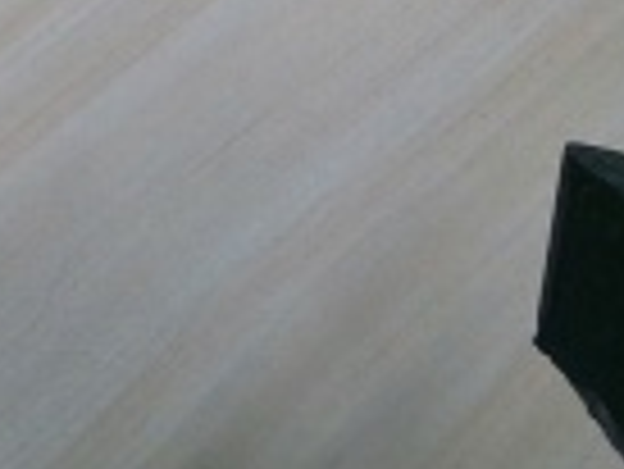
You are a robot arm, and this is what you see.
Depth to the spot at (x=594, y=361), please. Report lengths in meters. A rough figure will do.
0.10 m.
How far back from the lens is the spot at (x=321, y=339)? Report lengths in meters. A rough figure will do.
0.16 m.
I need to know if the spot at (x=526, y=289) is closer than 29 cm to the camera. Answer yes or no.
Yes.
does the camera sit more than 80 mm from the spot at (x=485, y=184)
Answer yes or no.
Yes.
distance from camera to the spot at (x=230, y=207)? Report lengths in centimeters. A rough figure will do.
17 cm.
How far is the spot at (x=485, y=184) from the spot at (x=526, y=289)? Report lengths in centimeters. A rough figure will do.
2 cm.
